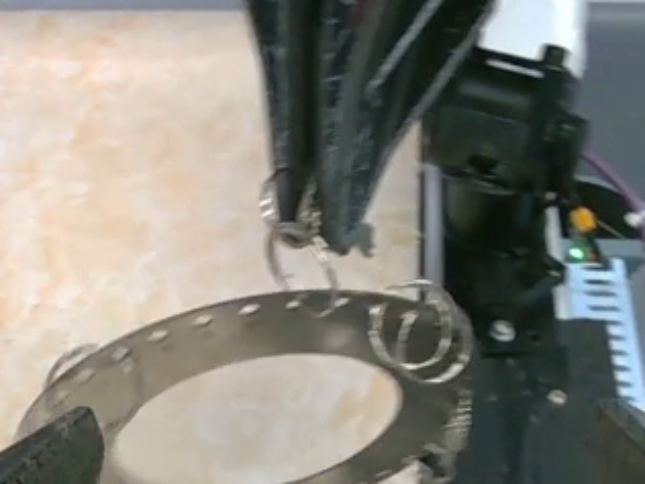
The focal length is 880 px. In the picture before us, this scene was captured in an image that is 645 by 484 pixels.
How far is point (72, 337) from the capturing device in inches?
21.90

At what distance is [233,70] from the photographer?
2.355ft

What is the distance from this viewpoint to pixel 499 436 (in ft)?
1.621

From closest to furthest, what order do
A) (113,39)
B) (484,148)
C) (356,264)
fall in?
1. (484,148)
2. (356,264)
3. (113,39)

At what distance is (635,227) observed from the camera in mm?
584

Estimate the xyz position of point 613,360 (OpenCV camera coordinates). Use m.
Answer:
(0.175, 0.071, 0.520)

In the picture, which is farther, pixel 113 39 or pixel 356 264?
pixel 113 39

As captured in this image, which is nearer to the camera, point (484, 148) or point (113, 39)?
point (484, 148)

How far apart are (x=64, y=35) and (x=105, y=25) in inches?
1.37

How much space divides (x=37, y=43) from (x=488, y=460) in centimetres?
51.0

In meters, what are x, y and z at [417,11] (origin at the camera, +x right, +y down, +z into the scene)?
(0.022, -0.052, 0.202)

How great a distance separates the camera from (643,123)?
0.652m

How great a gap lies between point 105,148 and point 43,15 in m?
0.182

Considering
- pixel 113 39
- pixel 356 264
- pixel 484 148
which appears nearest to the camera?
pixel 484 148

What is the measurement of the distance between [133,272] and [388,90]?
0.407 metres

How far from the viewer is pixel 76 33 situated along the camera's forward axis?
75.7 centimetres

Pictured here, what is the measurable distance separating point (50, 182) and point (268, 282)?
18.6 centimetres

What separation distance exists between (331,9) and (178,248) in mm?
431

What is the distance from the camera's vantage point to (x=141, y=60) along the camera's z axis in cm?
73.1

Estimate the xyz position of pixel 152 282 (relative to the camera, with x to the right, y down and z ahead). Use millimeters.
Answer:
(-111, 28, 583)

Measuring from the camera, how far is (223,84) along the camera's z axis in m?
0.706

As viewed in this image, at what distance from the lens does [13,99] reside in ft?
2.323
